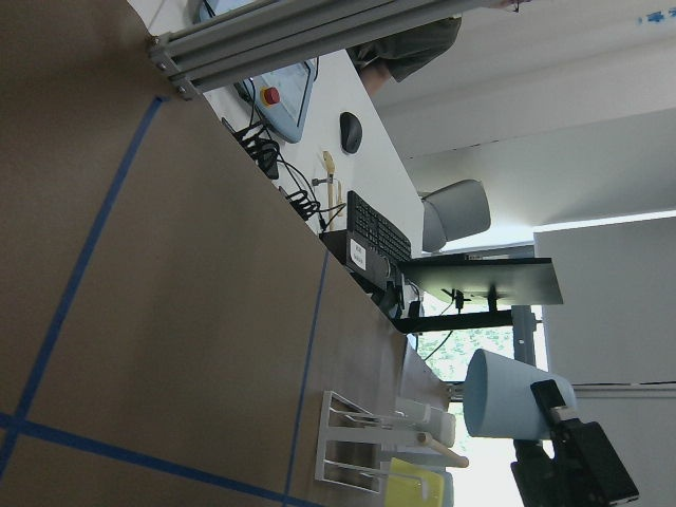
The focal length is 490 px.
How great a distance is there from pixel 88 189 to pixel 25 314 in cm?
12.4

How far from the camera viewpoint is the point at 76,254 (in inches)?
16.80

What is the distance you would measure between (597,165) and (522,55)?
622 millimetres

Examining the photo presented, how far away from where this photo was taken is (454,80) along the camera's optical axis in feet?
8.078

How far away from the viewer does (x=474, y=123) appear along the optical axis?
2356 millimetres

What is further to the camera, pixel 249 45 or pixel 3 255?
pixel 249 45

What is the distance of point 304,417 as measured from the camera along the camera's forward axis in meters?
0.731

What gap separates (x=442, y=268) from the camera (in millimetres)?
1061

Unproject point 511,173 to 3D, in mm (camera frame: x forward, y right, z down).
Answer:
(2437, 859, -410)

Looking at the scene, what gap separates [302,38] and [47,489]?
0.447 meters

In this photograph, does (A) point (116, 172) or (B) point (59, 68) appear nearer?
(B) point (59, 68)

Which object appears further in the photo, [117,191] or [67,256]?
[117,191]

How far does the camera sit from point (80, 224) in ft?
1.424

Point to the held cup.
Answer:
(507, 394)

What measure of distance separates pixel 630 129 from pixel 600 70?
314 mm

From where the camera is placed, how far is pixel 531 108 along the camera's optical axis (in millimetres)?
2256

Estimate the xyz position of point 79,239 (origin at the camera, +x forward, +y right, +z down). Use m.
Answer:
(0.431, -0.227, -0.015)

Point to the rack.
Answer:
[364,449]

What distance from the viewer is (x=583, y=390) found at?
1.256 m
